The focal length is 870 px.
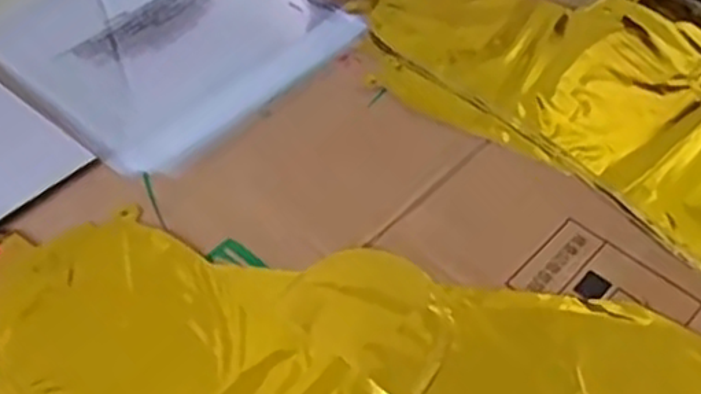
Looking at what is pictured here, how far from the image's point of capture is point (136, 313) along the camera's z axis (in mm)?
478

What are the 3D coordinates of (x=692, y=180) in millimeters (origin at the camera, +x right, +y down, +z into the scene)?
(214, -10, 540)

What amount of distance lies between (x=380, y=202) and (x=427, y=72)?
0.132 meters

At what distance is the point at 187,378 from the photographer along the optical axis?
45.4cm

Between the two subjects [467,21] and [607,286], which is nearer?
[607,286]

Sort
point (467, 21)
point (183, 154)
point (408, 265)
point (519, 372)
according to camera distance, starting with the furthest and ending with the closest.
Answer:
point (467, 21) → point (183, 154) → point (408, 265) → point (519, 372)

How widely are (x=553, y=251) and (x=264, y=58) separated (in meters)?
0.253

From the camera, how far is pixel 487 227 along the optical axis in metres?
0.504

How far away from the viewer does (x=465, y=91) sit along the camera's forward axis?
23.25 inches

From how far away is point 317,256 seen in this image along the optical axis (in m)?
0.501

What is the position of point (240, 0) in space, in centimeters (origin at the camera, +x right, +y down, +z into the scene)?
(-8.4, -15.0, 67.1)

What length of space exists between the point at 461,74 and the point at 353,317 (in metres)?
0.213

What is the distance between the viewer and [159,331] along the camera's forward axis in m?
0.471

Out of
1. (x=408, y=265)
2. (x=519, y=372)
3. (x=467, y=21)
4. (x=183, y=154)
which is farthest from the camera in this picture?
(x=467, y=21)

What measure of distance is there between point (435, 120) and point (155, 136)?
18.3cm

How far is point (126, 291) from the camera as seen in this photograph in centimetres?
48.8

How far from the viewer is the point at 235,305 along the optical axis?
1.575 feet

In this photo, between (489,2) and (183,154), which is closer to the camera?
(183,154)

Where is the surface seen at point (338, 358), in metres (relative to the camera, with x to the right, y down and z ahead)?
(-0.006, 0.085, 0.455)

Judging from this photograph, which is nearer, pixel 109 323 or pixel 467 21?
pixel 109 323

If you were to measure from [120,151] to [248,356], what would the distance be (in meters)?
0.179

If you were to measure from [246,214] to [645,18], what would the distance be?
0.336 meters

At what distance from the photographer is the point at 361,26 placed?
0.637 meters
